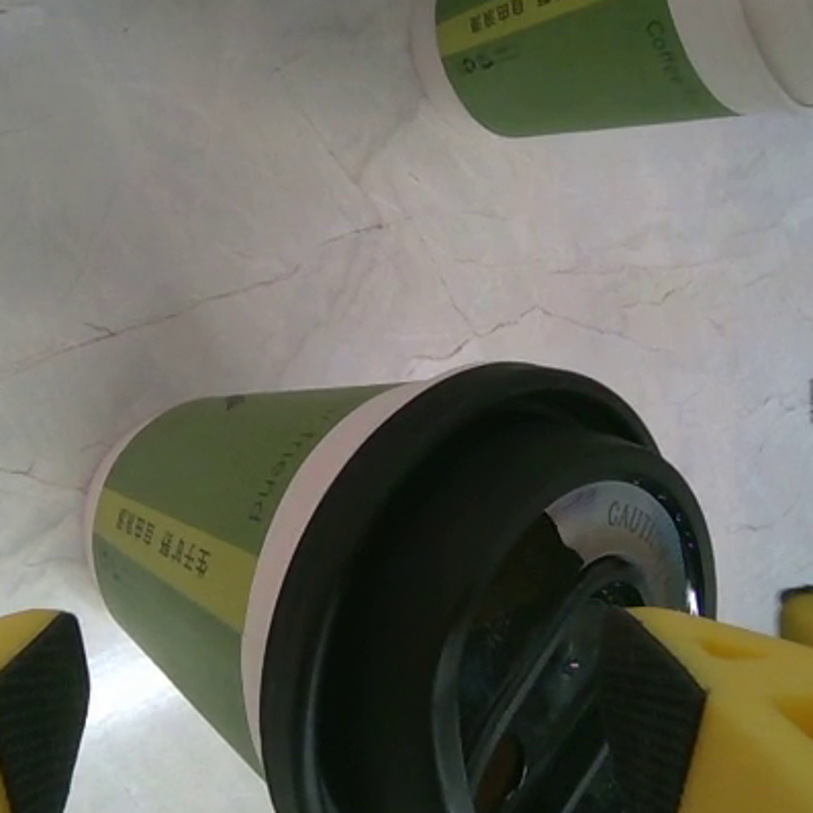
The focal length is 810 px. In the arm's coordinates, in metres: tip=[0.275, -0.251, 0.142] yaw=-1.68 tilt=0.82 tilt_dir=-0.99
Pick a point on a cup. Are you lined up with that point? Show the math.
Cup: pixel (344, 568)
Spot straight below the gripper: (287, 629)
Error right in the image ≈ 0.007 m
Error up in the image ≈ 0.007 m
Image right, in the arm's axes = (cos(yaw), sin(yaw)) = (cos(-1.68), sin(-1.68)) = (-0.109, -0.994)
Image up, in the arm's axes = (-sin(yaw), cos(yaw)) = (0.994, -0.109)
Move = error right * image right + error up * image up = 0.007 * (-0.109, -0.994) + 0.007 * (0.994, -0.109) = (0.006, -0.008) m
New position = tip + move = (0.275, -0.251) + (0.006, -0.008) = (0.281, -0.259) m
Length of the move = sqrt(0.006^2 + (-0.008)^2) = 0.010 m
Lined up (within 0.02 m)? 0.010 < 0.02, so yes
